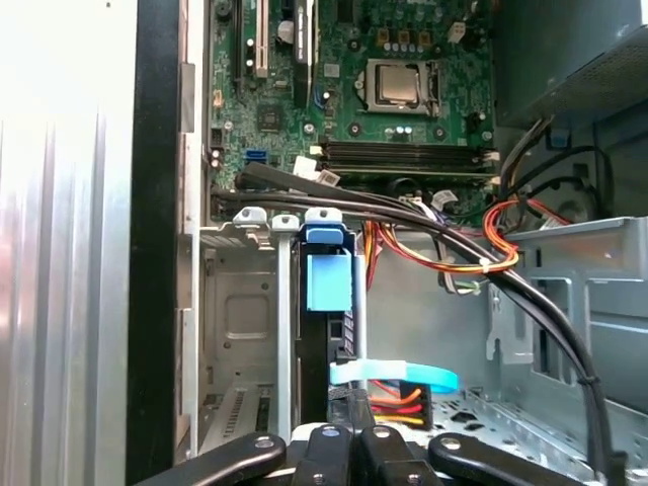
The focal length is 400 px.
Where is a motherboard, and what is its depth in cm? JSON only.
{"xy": [375, 88], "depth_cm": 33.8}
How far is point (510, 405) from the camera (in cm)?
32.2
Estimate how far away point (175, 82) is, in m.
0.167
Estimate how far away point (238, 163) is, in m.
0.325
